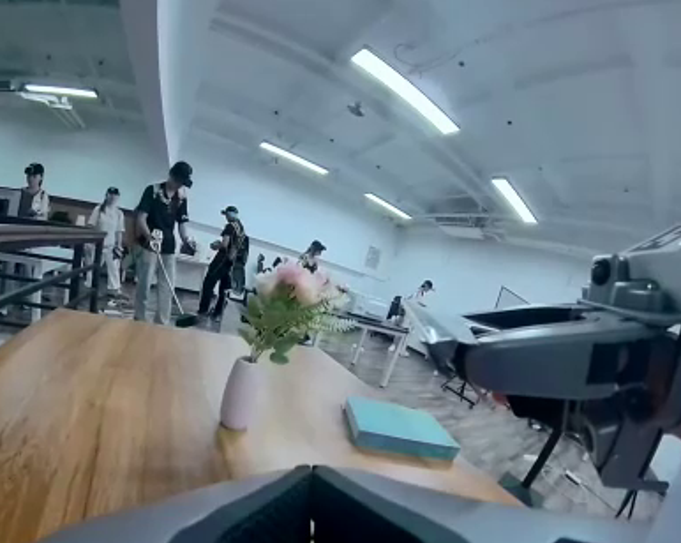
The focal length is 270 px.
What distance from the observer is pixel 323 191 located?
225.25 inches

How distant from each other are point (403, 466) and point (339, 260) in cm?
551.3

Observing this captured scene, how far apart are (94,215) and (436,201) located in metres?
6.097

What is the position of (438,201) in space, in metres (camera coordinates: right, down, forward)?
(2.044, -1.496, 5.611)

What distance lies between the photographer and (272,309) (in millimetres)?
382

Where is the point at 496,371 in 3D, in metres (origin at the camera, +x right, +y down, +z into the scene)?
(0.073, 0.042, 0.109)

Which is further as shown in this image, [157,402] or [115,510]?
[157,402]

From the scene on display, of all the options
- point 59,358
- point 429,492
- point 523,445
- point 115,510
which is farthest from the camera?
point 523,445

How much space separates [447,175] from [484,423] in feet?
12.615

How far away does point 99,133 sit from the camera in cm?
366.9

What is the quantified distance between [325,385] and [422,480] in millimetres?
382

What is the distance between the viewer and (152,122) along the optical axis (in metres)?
2.167

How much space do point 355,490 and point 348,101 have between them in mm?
4063

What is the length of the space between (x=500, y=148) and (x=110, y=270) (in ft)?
19.107

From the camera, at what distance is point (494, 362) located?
4.31 inches

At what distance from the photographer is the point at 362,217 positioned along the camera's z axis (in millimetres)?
6113

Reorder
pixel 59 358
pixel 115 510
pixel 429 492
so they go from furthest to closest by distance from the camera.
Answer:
pixel 59 358
pixel 115 510
pixel 429 492

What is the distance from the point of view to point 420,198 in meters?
5.684

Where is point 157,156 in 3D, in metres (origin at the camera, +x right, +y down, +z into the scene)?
(-2.414, -1.717, 3.150)

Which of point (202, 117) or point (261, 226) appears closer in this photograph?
point (202, 117)

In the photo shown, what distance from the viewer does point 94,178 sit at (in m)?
3.687

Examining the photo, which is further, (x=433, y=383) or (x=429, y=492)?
(x=433, y=383)

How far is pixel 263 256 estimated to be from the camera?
16.950 feet
